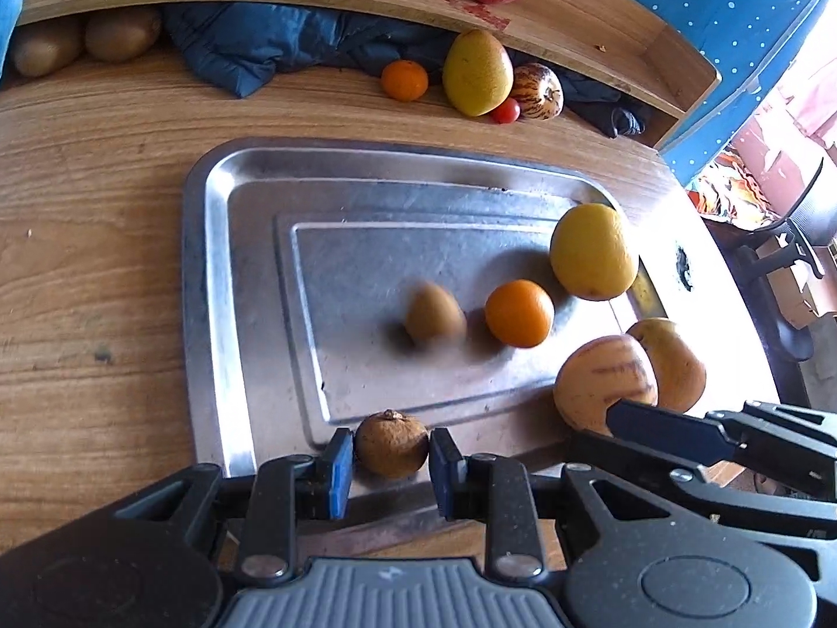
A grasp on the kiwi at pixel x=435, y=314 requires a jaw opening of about 27 millimetres.
